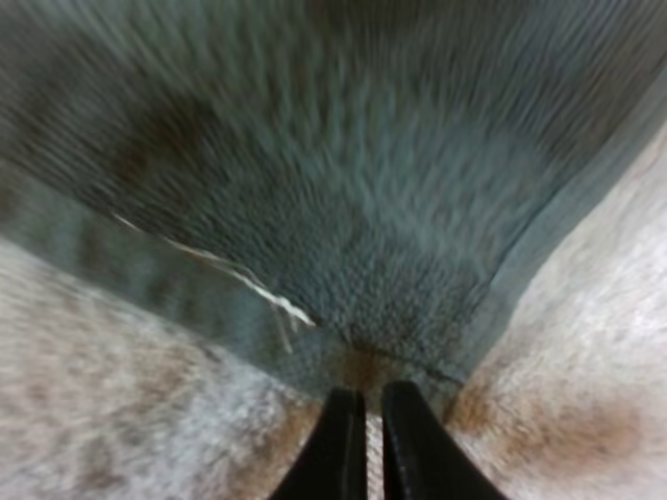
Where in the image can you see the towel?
[344,208]

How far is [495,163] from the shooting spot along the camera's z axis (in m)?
0.11
